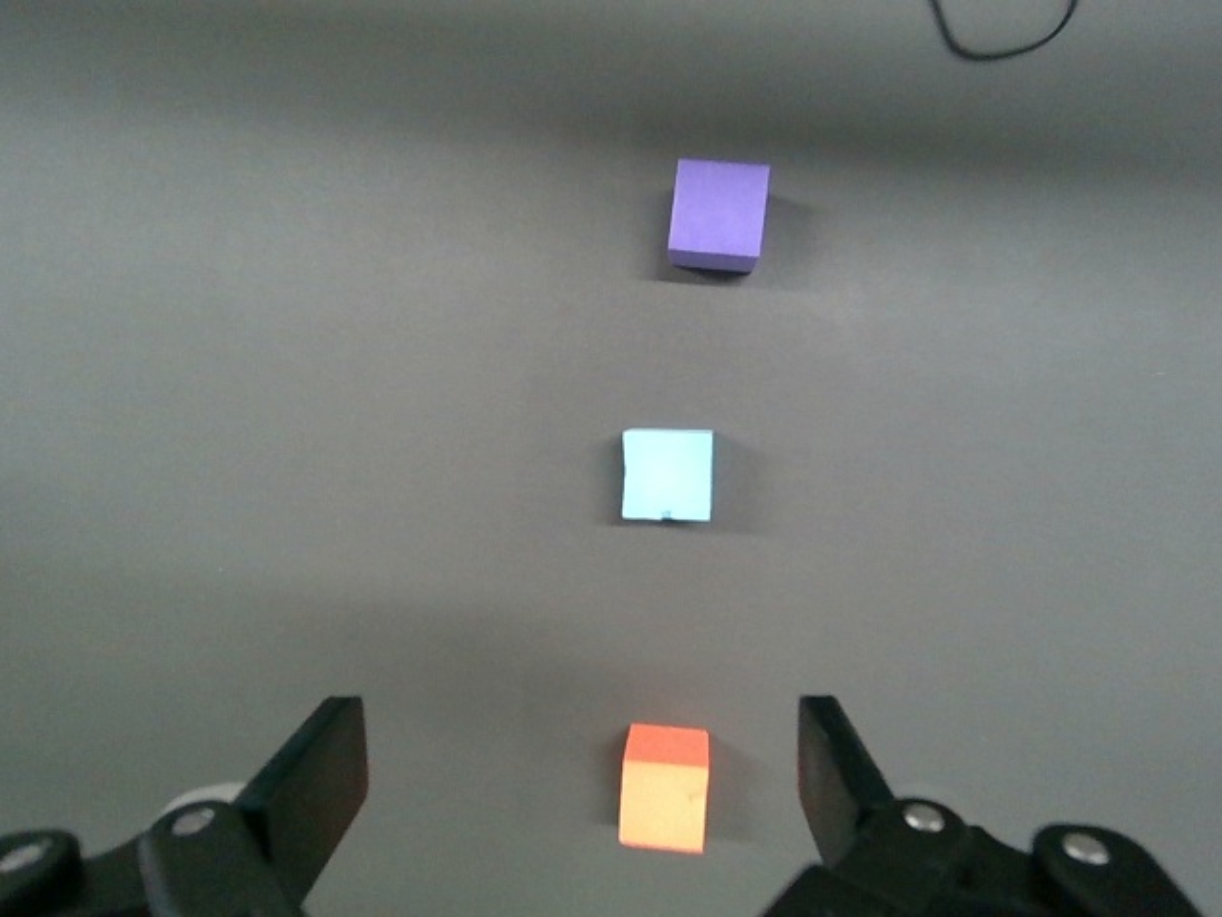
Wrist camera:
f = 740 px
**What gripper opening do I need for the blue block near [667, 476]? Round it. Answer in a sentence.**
To fit around the blue block near [667, 476], the fingers should spread 7 centimeters.

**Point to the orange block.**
[667, 788]

